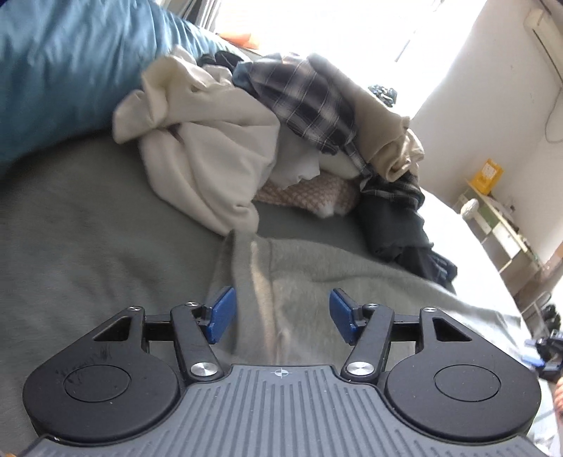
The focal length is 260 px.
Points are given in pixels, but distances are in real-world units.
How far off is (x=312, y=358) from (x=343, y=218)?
0.301 metres

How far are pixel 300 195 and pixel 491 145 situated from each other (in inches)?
80.80

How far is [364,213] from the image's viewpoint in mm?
456

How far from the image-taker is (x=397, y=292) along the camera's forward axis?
376mm

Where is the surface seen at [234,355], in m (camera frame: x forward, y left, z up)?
(0.196, 0.038, -0.101)

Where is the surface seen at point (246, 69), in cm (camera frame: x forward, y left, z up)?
(35.2, 5.5, 25.3)

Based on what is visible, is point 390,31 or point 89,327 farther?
point 390,31

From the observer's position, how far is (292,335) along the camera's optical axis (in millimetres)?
234

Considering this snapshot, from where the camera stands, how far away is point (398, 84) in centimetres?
180.1

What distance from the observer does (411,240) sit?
0.428 m

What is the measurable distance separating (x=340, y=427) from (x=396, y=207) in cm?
45.8

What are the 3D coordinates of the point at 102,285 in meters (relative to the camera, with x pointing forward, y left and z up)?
(0.191, 0.159, -0.047)

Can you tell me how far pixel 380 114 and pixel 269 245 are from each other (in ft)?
0.801

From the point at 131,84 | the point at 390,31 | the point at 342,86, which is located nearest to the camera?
the point at 131,84

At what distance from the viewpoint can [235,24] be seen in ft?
4.304

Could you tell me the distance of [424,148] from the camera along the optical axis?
63.52 inches

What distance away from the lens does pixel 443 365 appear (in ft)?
0.181

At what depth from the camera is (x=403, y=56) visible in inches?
70.80

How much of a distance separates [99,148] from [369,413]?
408 mm

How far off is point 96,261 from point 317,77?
383 millimetres

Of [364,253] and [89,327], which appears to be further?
[364,253]

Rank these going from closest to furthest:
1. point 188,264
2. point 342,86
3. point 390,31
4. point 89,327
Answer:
1. point 89,327
2. point 188,264
3. point 342,86
4. point 390,31
